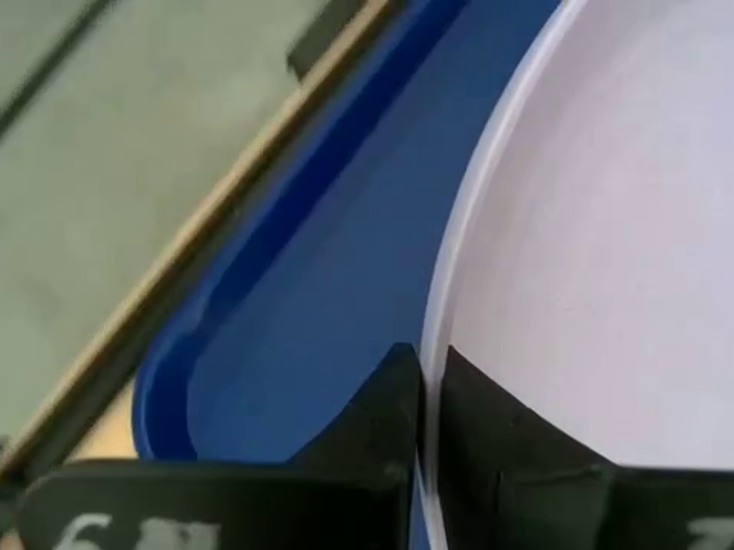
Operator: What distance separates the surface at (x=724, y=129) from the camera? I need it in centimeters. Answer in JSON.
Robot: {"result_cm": 12.3}
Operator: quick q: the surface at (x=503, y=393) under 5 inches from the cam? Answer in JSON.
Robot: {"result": true}
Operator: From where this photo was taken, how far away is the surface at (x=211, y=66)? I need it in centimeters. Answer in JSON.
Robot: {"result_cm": 135.6}
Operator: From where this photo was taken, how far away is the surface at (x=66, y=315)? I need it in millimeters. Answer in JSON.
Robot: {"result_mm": 1236}
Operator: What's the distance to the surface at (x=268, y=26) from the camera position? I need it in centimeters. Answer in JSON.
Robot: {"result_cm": 136.5}
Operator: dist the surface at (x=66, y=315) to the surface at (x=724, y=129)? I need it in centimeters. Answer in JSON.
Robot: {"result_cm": 140.3}
